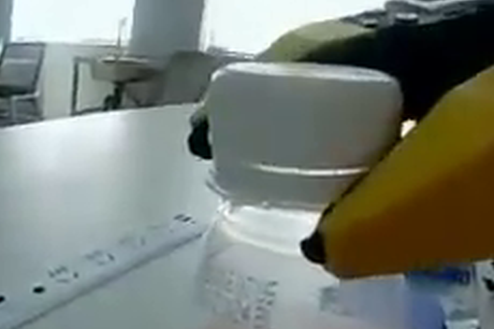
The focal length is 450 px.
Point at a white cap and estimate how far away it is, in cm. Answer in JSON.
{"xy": [297, 130], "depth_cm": 6.8}
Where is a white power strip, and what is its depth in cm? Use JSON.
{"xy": [1, 312], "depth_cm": 26.9}
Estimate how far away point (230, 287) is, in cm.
8.1
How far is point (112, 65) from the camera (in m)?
2.807
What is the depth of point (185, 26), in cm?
280.5
